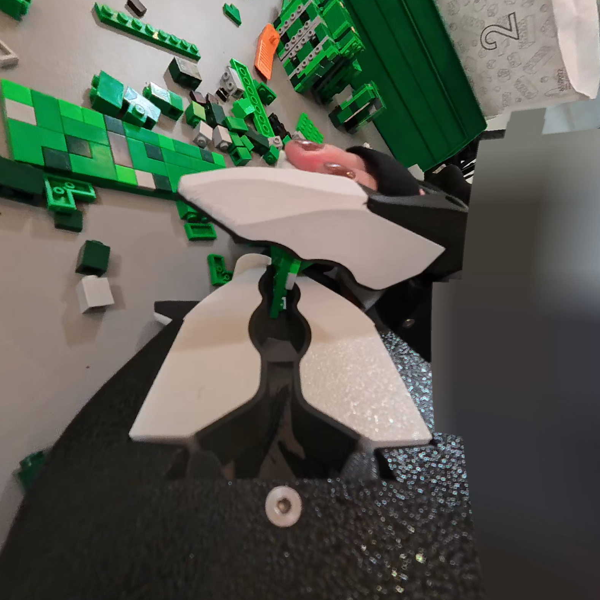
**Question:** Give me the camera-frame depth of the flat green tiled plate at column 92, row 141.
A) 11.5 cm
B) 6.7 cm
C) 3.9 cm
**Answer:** A

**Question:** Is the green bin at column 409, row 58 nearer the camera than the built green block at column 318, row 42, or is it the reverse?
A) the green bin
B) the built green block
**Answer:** B

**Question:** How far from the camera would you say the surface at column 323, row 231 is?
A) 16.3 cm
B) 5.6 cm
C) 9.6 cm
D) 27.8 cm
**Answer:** C

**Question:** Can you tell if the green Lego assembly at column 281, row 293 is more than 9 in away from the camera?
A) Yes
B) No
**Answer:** B

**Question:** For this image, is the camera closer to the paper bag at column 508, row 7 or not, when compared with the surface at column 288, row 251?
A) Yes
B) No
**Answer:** B

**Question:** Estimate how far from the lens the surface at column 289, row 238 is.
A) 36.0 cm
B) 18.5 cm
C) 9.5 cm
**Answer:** C

